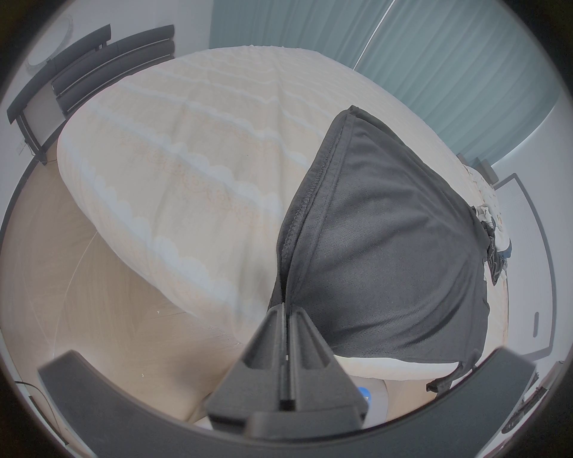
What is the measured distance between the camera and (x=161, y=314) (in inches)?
14.91

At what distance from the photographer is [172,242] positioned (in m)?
0.098

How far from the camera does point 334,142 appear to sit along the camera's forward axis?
0.180 m

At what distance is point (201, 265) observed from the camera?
10.0 cm

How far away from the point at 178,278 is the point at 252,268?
0.186 feet

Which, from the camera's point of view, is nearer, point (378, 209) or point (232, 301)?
point (232, 301)

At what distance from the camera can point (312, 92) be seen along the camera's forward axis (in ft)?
0.846

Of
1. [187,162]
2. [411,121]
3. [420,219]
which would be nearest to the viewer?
[187,162]

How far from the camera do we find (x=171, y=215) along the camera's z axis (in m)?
0.103

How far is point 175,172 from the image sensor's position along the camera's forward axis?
114 millimetres

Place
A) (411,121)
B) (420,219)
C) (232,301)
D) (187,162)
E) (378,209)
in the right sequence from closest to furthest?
1. (232,301)
2. (187,162)
3. (378,209)
4. (420,219)
5. (411,121)

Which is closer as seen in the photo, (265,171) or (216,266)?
(216,266)

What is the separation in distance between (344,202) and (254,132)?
0.126 meters

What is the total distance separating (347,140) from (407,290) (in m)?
0.202

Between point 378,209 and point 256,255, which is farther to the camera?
point 378,209

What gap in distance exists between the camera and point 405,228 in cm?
15.9

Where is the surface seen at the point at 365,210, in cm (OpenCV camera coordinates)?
(8.3, -2.0, 14.9)

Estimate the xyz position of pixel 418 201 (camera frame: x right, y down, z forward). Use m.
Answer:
(0.204, -0.044, 0.192)

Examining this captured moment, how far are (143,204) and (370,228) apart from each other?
0.669ft

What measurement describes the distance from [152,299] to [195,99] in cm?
56.9

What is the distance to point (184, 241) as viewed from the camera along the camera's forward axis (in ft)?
0.331

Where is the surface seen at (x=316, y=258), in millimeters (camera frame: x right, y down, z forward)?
(24, 23, 121)
